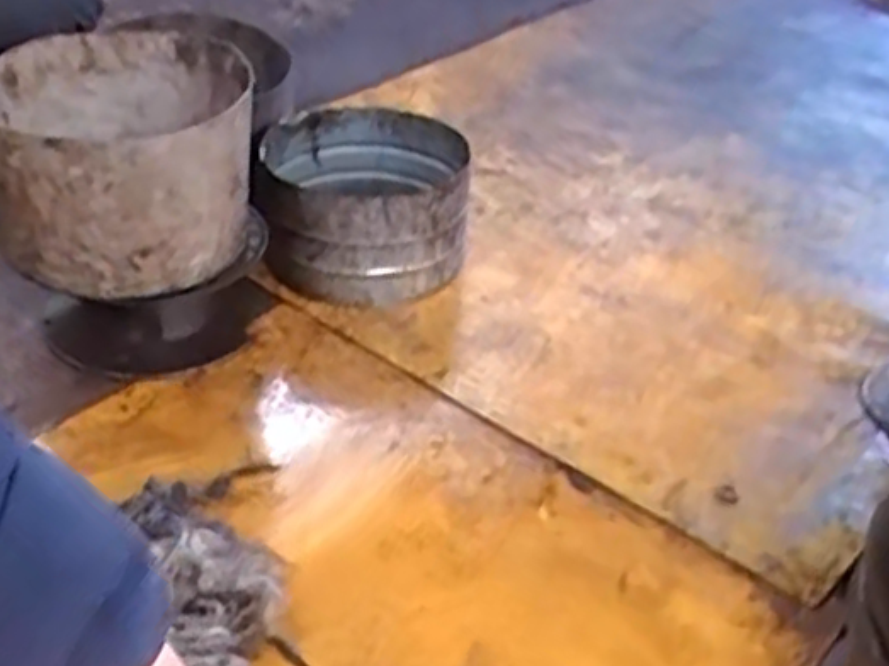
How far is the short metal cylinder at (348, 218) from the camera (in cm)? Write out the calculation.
Edges: (252, 197), (469, 197)
Physical span ≈ 27.3 cm
Apparent span = 469 - 252 = 217 px
Focal length ≈ 1050 px
Distance = focal length · physical span / apparent span = 1050 · 27.3 / 217 = 132.1 cm
